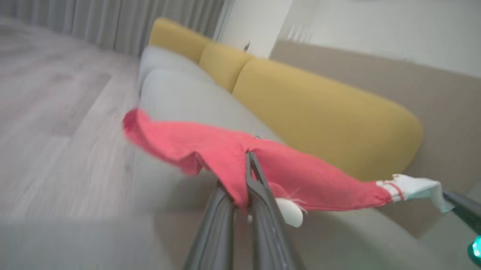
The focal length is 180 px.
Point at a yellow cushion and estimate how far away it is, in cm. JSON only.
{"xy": [335, 121], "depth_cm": 70.4}
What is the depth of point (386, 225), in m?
0.475
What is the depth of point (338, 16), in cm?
145.3
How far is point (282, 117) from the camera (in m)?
0.944
